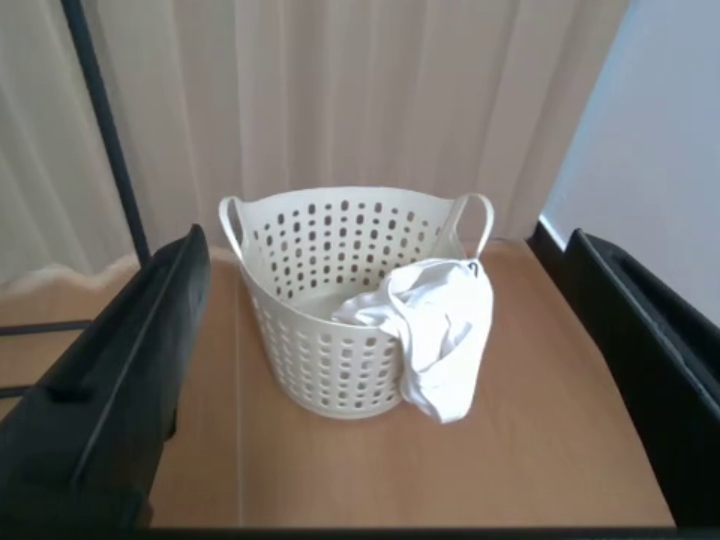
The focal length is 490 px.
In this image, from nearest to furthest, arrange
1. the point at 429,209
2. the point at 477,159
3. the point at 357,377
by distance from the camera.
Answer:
the point at 357,377, the point at 429,209, the point at 477,159

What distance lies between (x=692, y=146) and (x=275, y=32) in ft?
2.667

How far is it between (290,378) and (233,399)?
16.9 cm

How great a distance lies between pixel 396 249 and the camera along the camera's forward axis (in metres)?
1.082

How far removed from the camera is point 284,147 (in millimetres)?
1108

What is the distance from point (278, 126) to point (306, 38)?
0.201 m

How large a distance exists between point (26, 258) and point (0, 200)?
17.0cm

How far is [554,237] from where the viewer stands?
1.333 m

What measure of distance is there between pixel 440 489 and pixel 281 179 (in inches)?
29.65

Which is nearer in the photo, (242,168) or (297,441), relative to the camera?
(297,441)

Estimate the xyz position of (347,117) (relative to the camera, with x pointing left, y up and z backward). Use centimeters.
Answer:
(2.7, 33.1, -106.1)

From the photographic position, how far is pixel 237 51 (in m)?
0.916

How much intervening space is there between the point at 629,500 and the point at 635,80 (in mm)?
836

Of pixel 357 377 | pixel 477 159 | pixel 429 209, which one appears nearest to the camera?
pixel 357 377

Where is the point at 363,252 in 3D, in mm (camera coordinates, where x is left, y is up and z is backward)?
(-9, 40, -1108)

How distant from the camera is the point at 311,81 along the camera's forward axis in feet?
3.274

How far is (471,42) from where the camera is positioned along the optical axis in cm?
99.8

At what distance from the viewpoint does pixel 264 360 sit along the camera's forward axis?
107.1 cm

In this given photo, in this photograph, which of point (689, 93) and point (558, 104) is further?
point (558, 104)

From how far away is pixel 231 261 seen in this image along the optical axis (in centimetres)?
129.4

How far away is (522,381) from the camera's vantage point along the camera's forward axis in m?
1.084

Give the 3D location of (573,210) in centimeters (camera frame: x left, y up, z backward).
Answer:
(-54.8, 15.2, -125.7)

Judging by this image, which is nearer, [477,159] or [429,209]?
[429,209]
